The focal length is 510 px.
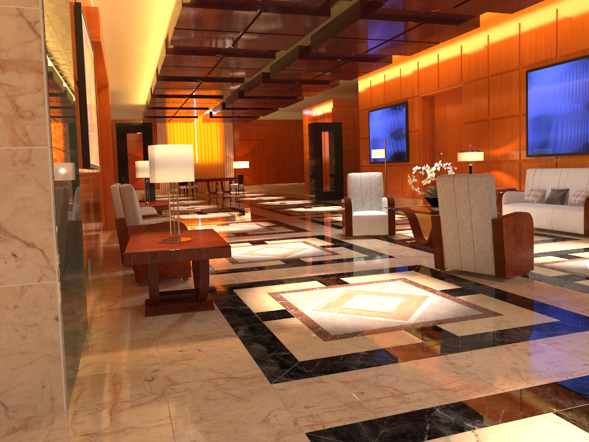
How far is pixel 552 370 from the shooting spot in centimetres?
259

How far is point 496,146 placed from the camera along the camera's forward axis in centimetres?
945

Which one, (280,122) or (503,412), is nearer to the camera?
(503,412)

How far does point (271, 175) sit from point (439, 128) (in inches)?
657

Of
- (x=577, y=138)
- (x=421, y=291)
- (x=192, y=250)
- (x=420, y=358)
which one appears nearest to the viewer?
(x=420, y=358)

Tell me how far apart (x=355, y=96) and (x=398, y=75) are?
410 inches

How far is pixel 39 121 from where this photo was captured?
223 centimetres

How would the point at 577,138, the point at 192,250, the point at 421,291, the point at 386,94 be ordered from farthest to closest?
the point at 386,94
the point at 577,138
the point at 421,291
the point at 192,250

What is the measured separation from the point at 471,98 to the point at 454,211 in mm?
6044

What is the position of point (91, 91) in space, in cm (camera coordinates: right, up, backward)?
(-221, 119, -556)

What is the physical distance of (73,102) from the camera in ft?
11.0

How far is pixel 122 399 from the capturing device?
7.93 ft

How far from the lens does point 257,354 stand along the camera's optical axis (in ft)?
9.65

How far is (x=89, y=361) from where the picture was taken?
292 centimetres

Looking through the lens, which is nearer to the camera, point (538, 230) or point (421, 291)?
point (421, 291)

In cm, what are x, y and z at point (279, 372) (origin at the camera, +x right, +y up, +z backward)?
(-8, -90, -267)

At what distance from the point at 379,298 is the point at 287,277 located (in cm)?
120

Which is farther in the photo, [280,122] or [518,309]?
[280,122]

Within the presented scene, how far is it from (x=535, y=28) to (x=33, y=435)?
352 inches

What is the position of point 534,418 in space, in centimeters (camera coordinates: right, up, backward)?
(99, -90, -211)

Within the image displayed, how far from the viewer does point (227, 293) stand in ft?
14.5

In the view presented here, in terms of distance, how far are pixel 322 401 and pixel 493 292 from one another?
2401 millimetres

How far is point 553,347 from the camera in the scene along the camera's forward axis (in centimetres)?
291
